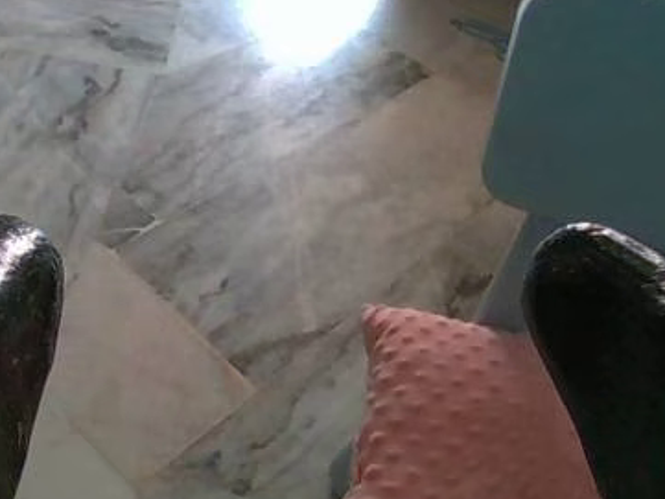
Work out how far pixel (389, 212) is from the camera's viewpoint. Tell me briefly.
Its depth is about 1.32 meters.
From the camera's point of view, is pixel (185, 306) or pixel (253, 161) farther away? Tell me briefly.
The more distant is pixel (253, 161).
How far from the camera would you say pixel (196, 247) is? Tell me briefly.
1.16 meters.
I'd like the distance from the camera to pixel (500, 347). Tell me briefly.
0.66 meters.
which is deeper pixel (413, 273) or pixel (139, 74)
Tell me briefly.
Pixel (139, 74) is deeper.
